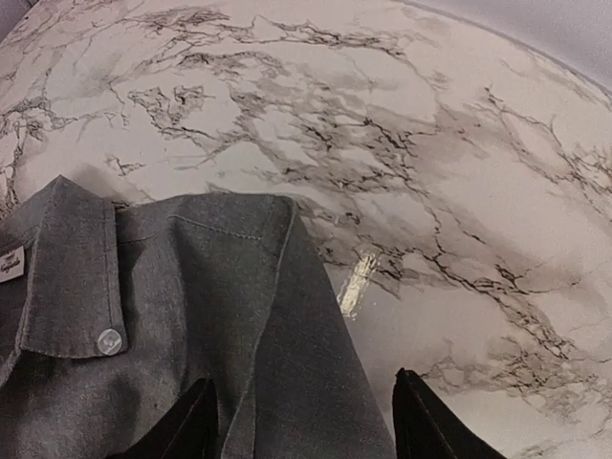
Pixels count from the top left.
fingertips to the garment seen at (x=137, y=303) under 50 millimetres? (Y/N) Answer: N
